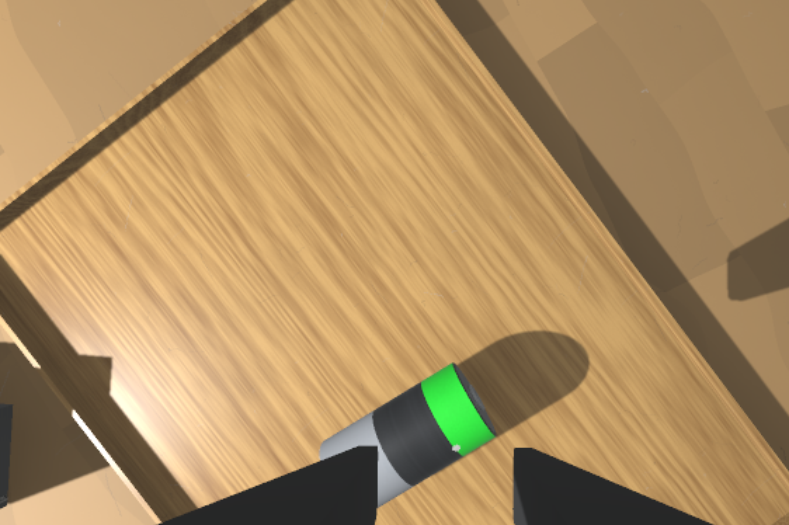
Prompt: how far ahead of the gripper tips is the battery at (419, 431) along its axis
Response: 5 cm forward.

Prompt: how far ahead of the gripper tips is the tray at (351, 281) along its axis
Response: 8 cm forward.

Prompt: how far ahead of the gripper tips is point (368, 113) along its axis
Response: 8 cm forward.

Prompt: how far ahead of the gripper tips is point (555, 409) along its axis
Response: 9 cm forward.

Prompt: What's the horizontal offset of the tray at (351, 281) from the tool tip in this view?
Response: Maybe 4 cm to the left.

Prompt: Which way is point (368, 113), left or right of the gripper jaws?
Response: Left for point (368, 113).

